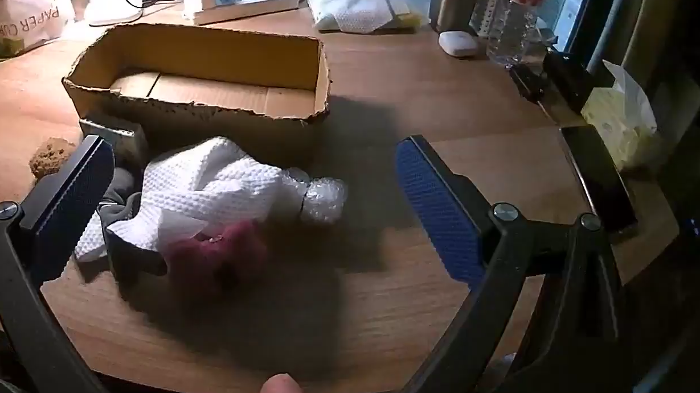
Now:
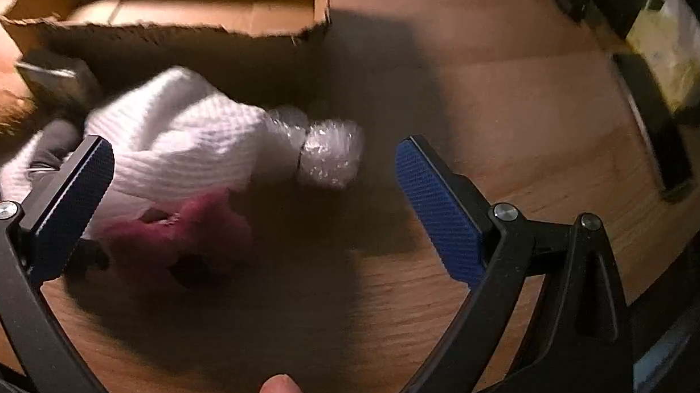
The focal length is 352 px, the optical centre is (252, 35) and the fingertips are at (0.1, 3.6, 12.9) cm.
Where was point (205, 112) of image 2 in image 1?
[240, 168]
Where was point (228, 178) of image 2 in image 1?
[257, 211]
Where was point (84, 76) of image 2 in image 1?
[139, 136]
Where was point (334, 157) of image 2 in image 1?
[327, 202]
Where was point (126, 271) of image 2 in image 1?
[178, 277]
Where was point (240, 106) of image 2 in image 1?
[264, 166]
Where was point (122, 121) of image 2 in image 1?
[179, 172]
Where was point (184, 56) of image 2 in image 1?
[222, 129]
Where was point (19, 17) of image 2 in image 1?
[84, 83]
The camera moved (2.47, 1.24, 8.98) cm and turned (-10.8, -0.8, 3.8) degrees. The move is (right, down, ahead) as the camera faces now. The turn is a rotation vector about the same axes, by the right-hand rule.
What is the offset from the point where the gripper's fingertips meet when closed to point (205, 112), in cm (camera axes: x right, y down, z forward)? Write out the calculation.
Match in image 1: (240, 168)
Lens distortion: small
Without the rotation = (240, 168) rotated by (10.8, 0.8, -3.8) degrees = (252, 97)
Parallax in x = 252 - 205 = 47 px
Pixels from centre = 252 - 252 = 0 px
Depth = (focal length * move right - pixels from centre * move ahead) / parallax = (352 * 2.47 - 0 * 8.98) / 47 = (869.44 - 0) / 47 = 869.44 / 47 = 18.5 cm
Right of the camera = (x - centre x) * depth / focal length = (205 - 252) * 18.5 / 352 = -2.5 cm
Down from the camera = (y - centre y) * depth / focal length = (112 - 35) * 18.5 / 352 = 4.0 cm
Offset = (right, down, depth) - fingertips = (-2.5, 4.0, 18.5) - (0.1, 3.6, 12.9) = (-2.6, 0.4, 5.6) cm
Between the fingers? no
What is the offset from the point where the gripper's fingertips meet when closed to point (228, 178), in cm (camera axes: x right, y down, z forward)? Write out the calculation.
Match in image 1: (257, 211)
Lens distortion: too large to triangulate
Depth by eye ~ 16.3 cm
Right of the camera ~ -1.2 cm
Down from the camera ~ 7.0 cm
Offset = (right, down, depth) - fingertips = (-1.2, 7.0, 16.3) - (0.1, 3.6, 12.9) = (-1.3, 3.4, 3.4) cm
Between the fingers? no
